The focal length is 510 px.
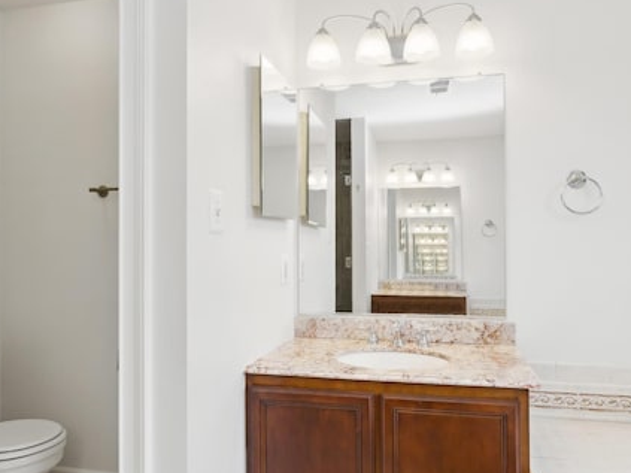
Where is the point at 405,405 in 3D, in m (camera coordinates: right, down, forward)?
(0.28, 0.52, 1.56)

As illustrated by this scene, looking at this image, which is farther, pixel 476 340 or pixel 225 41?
pixel 476 340

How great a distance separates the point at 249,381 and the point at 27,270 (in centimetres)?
171

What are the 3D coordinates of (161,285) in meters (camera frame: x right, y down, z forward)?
(-0.39, 0.13, 1.33)

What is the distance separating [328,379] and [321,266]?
73 centimetres

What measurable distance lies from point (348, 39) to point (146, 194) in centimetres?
136

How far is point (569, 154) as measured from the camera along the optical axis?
2.00 meters

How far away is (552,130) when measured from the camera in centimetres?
202

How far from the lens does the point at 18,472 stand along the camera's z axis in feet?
6.86

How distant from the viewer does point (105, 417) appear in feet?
8.70

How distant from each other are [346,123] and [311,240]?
55 centimetres

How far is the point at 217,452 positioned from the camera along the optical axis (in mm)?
1478

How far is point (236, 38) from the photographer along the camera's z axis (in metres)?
1.69

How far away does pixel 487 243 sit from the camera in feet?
6.86

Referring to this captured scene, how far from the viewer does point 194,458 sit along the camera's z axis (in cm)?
134

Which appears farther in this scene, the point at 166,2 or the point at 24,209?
the point at 24,209

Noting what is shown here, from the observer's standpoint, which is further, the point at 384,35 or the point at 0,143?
the point at 0,143

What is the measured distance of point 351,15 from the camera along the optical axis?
7.42 ft

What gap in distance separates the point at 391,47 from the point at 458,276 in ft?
3.38

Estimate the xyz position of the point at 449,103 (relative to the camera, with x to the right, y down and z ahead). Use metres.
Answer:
(0.57, -0.56, 2.14)

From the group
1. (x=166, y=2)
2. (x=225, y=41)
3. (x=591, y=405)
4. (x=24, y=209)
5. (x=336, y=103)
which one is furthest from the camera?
(x=24, y=209)

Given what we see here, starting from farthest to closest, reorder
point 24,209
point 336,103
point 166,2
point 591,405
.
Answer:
point 24,209 > point 336,103 > point 591,405 > point 166,2

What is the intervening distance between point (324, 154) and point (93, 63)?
4.44ft
